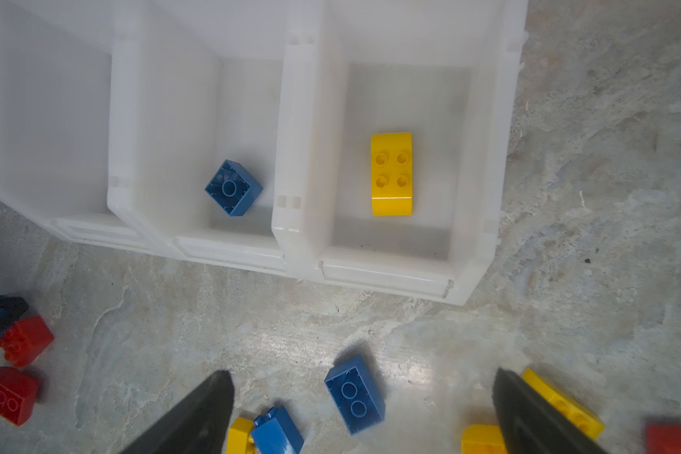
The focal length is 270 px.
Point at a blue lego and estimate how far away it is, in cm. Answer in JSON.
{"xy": [349, 381], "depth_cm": 22.6}
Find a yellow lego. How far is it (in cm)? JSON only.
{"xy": [390, 145], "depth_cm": 21.1}
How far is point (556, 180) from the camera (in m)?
0.21
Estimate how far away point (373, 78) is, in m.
0.23
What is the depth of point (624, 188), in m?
0.20
